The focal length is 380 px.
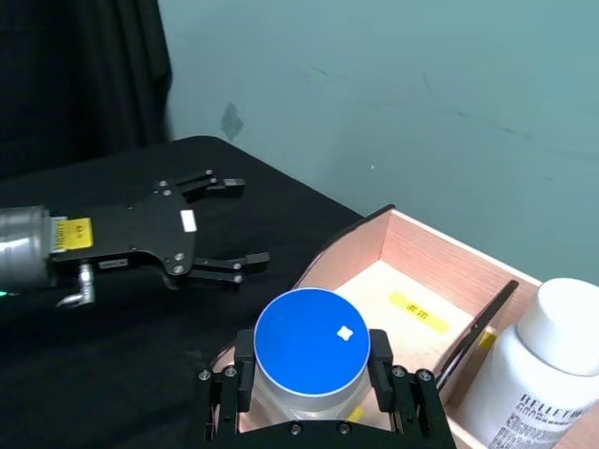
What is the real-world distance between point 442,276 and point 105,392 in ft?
0.963

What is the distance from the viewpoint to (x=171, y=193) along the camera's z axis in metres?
0.296

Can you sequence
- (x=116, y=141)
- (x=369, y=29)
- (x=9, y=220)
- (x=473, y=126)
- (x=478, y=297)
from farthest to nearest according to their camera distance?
(x=116, y=141), (x=369, y=29), (x=473, y=126), (x=478, y=297), (x=9, y=220)

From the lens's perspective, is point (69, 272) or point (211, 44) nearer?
point (69, 272)

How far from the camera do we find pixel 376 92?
18.84 inches

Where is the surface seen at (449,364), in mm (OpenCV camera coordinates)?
(84, 79, 210)

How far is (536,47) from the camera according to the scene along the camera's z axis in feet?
1.120

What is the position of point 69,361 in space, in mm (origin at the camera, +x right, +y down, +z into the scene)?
(-205, 122, 330)

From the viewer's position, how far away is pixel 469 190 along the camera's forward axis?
43.7 centimetres

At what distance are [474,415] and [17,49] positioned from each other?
3.081ft

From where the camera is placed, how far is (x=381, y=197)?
535mm

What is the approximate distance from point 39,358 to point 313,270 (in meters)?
0.265

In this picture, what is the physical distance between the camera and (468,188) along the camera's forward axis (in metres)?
0.437

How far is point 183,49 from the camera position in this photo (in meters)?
0.770

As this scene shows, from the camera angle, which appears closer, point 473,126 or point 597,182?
point 597,182

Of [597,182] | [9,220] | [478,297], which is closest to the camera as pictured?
[9,220]

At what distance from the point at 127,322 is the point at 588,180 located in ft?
1.519

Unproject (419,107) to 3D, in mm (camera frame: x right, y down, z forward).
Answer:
(142, -138, 444)

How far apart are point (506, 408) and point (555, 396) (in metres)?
0.025

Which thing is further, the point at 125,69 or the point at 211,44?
the point at 125,69

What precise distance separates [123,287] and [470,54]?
1.455 feet

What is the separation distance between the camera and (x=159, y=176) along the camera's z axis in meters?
0.628

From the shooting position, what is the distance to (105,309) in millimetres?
381
